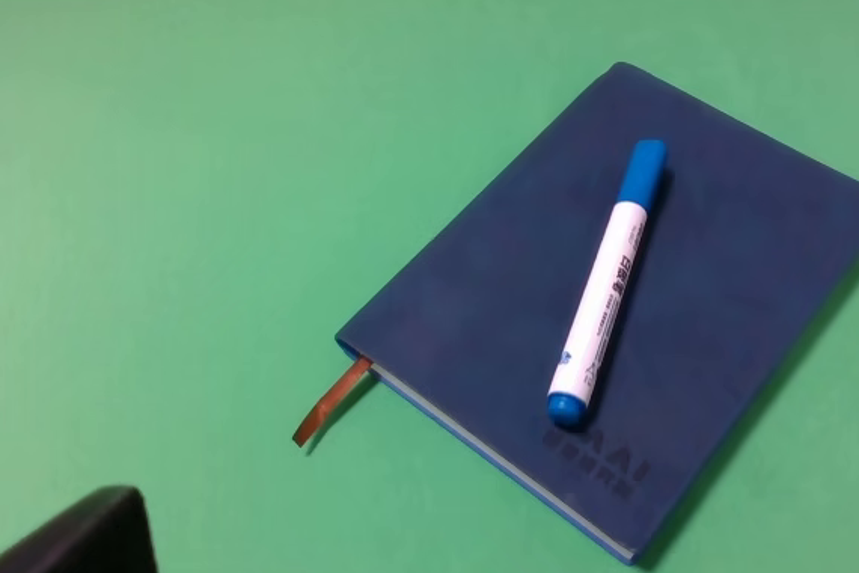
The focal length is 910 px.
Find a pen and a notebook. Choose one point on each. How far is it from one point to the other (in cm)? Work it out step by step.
Pen: at (609, 279), depth ~ 38.3 cm
Notebook: at (725, 282), depth ~ 40.2 cm
Gap across the image ~ 5.3 cm
Depth gap = 40.2 - 38.3 = 1.9 cm
Straight-line distance = sqrt(gap across the image**2 + depth gap**2) = sqrt(5.3**2 + 1.9**2) = 5.6 cm
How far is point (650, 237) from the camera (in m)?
0.416
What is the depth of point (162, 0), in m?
0.515
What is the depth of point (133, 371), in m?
0.392
